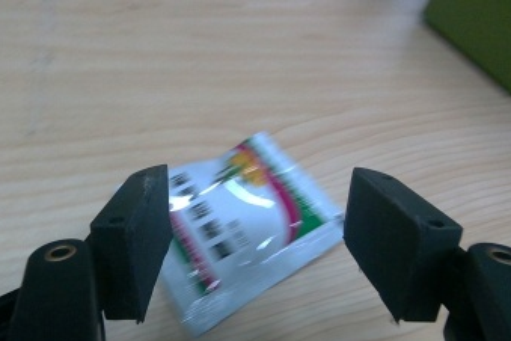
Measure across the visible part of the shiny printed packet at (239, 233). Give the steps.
Physical size ≈ 6.9 cm
Edge pixels: (193, 163), (273, 284)
Size in the image = √((273 − 193)² + (284 − 163)²) = 145 px
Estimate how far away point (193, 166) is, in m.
0.16
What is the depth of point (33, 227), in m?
0.13
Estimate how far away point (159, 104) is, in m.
0.19
